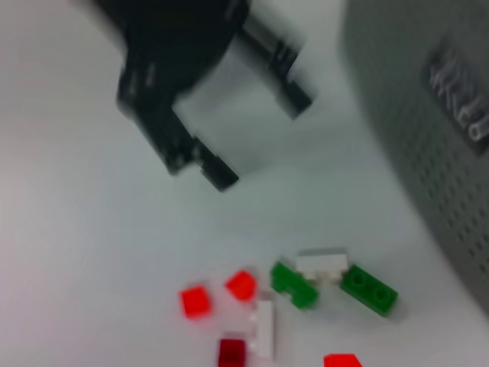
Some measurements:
I need the width of the green block at (379, 297). (Unit: centimeters) A rough figure will do. Digits only. Answer: 2
The red block at (241, 286): how wide in centimeters? A rough figure will do. Digits only. Answer: 2
distance from camera to the green block at (379, 297) in centimeters? A rough figure will do. Digits only. Answer: 29
camera to the red block at (241, 286) distance pls
(Unit: centimeters) A rough figure will do. Digits only. Answer: 29
